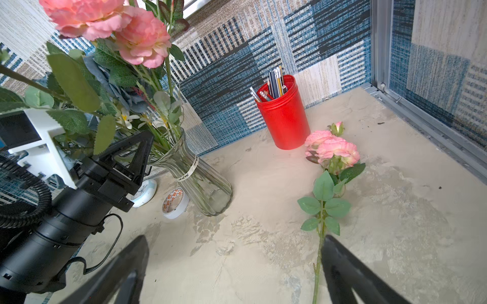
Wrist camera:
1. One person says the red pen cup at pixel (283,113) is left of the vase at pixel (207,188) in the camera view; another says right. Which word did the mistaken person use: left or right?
left
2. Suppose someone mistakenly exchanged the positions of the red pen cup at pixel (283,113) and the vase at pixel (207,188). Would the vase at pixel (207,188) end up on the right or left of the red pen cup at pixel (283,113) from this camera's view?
right
